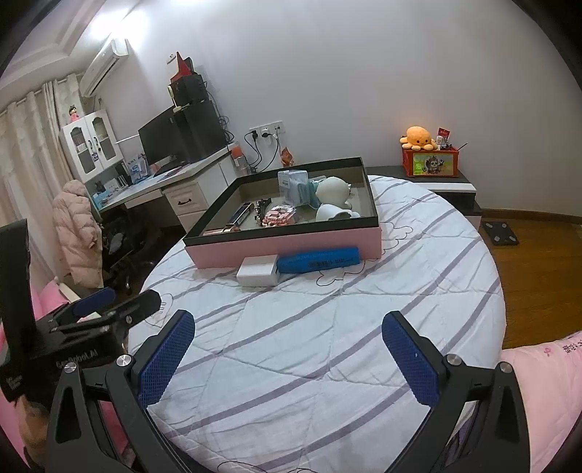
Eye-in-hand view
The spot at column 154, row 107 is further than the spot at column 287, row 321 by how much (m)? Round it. 1.17
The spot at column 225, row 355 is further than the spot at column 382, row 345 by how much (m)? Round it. 0.04
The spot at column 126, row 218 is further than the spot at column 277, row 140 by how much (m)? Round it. 0.31
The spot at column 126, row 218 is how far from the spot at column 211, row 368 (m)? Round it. 2.05
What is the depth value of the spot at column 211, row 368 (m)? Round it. 0.20
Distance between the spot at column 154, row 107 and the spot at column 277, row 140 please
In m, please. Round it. 1.20
